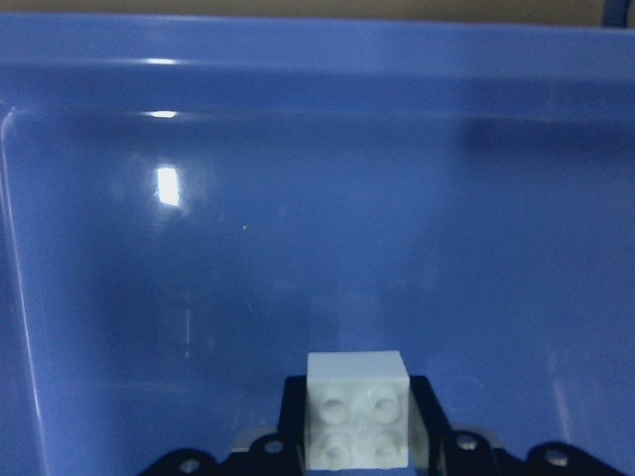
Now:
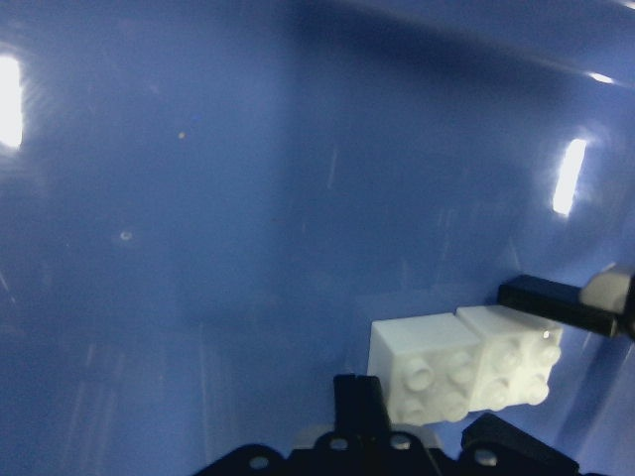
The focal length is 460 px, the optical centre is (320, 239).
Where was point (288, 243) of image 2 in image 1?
[311, 298]
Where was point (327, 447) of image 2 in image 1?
on the gripper
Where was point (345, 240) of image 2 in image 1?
[360, 293]
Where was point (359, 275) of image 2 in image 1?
[378, 322]
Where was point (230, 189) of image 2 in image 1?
[260, 260]
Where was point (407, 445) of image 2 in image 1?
on the gripper
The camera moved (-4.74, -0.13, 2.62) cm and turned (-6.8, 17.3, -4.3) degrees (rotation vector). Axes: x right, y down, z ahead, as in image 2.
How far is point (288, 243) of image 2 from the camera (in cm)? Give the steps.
In image 1: (311, 298)
Lens distortion: small
With the camera's turn undone = (311, 298) rotated by (6.8, -17.3, 4.3) degrees = (165, 238)
Disparity in x = 165 - 288 = -123 px
Pixels from centre = 165 - 320 = -155 px
Depth = (focal length × move right - pixels from centre × move ahead) / disparity = (460 × (-4.74) - (-155) × 2.62) / (-123) = (-2180.4 - (-406.1)) / (-123) = -1774.3 / (-123) = 14.4 cm
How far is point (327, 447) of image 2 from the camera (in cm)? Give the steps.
In image 1: it moves with the camera, so can't triangulate
Depth ≈ 11.2 cm
